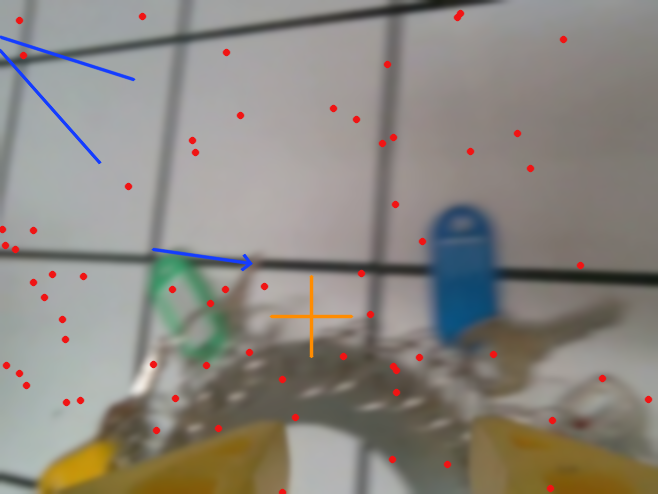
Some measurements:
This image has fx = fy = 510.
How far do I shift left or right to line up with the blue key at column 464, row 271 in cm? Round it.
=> right 3
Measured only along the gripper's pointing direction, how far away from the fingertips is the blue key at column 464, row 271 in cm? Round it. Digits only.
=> 8
